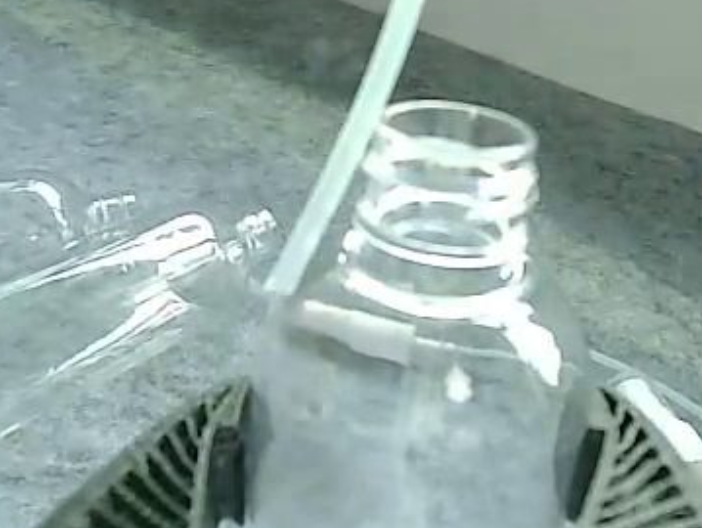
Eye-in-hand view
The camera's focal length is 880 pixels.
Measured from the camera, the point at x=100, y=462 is 10 inches away.
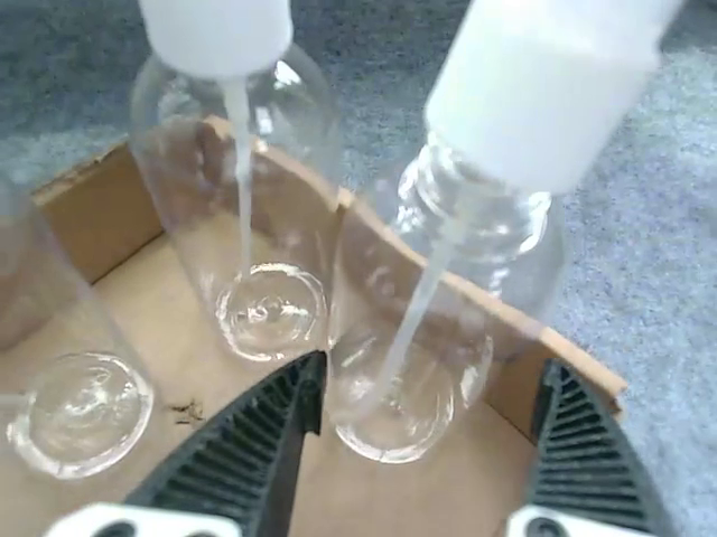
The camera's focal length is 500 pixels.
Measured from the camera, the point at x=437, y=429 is 6 inches away.
